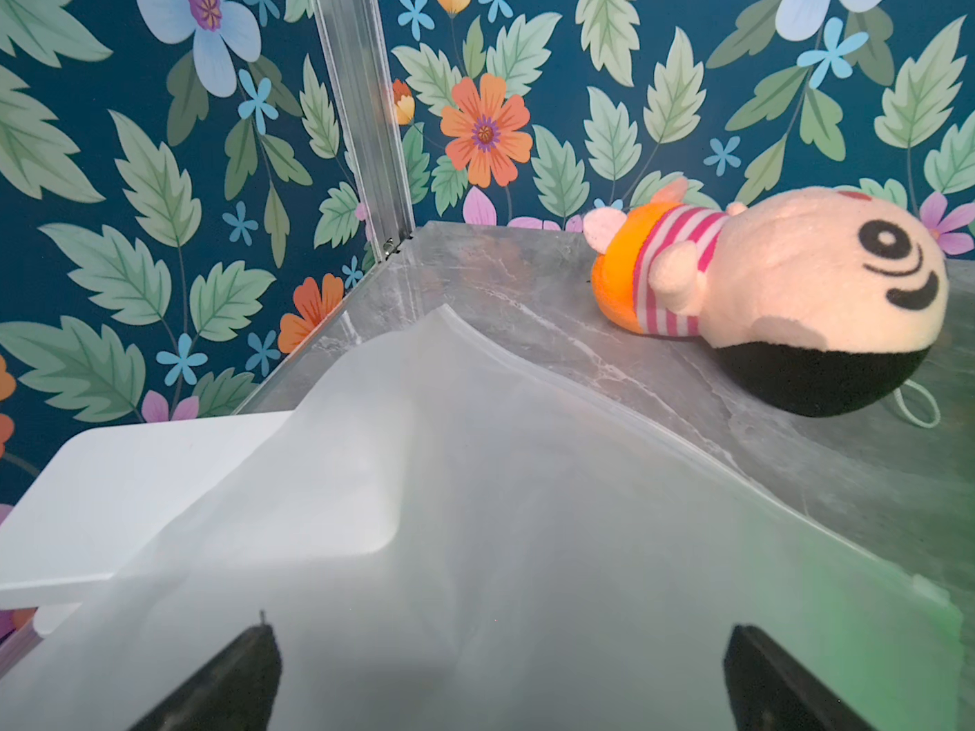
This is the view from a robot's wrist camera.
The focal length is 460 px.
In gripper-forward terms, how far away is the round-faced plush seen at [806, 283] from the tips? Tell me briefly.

About 14.3 centimetres.

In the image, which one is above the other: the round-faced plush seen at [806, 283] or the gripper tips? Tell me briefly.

In the image, the round-faced plush seen at [806, 283] is above the gripper tips.

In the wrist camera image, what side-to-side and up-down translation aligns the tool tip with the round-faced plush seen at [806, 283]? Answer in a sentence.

That's 13.3 centimetres to the right and 3.3 centimetres up.

